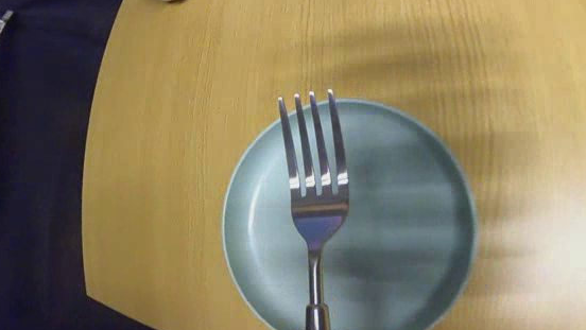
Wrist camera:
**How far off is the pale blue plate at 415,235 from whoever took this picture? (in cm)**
about 23.4 centimeters

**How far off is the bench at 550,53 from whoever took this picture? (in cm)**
about 20.5 centimeters

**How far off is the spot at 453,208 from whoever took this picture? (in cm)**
about 21.8 centimeters

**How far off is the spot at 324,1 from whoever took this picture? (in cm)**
about 32.7 centimeters

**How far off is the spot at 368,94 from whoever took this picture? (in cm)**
about 28.0 centimeters

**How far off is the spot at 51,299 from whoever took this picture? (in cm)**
about 70.5 centimeters

